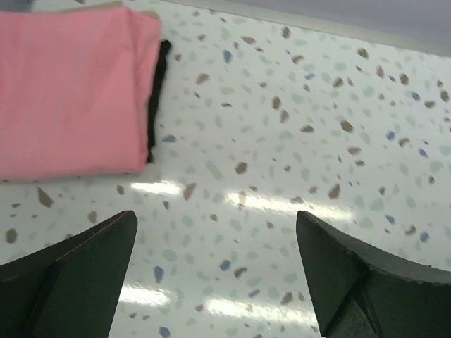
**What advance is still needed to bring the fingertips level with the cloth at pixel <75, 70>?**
9 in

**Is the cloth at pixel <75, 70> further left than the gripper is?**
yes

